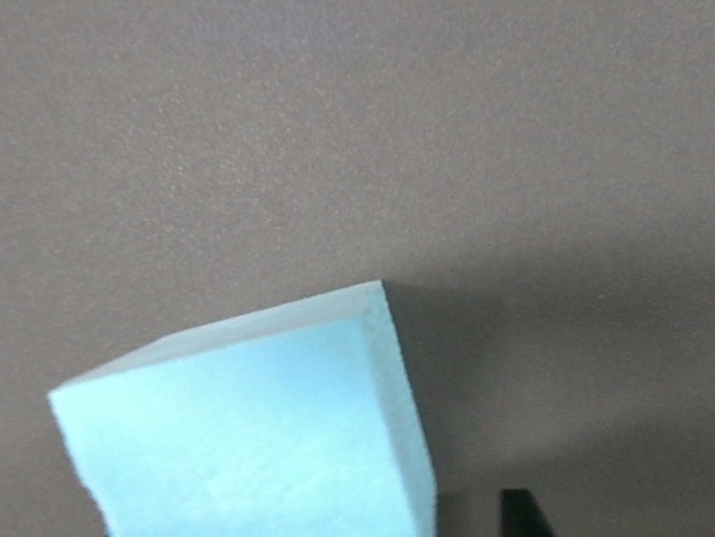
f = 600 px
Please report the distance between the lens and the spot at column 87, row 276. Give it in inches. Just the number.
6.6
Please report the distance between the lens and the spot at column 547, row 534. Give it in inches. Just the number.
4.8
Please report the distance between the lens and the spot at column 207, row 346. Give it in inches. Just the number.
4.4
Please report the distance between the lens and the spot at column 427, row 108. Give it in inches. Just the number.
6.1
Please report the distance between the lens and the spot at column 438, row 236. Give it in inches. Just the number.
6.2
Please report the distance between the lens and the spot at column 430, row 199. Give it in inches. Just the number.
6.2
